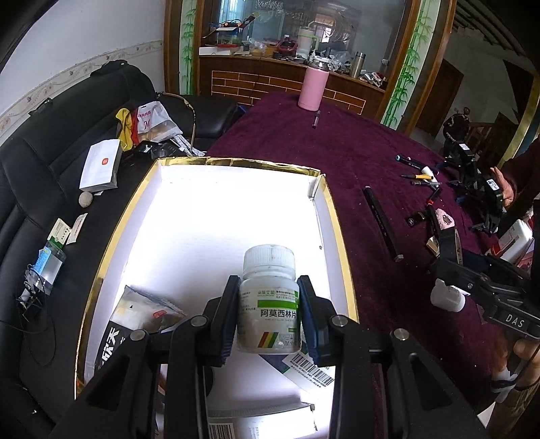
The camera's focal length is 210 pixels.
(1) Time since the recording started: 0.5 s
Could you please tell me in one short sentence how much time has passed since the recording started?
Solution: 0.5 s have passed since the recording started.
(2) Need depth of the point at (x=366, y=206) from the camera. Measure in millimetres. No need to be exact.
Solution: Approximately 317 millimeters.
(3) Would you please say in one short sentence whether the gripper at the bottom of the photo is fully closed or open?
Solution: The gripper is partly open, with a gap between its two fingers.
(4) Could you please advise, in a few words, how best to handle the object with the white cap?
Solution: Grip its sides gently, keeping it upright.
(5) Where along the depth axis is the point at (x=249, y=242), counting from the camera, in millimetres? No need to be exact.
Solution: Approximately 230 millimeters.
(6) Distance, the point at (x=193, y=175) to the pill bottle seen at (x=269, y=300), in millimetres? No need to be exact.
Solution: Approximately 224 millimeters.
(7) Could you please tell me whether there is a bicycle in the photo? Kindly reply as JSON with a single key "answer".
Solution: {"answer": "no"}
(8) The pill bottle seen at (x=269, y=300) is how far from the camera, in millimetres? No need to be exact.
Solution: Approximately 94 millimeters.
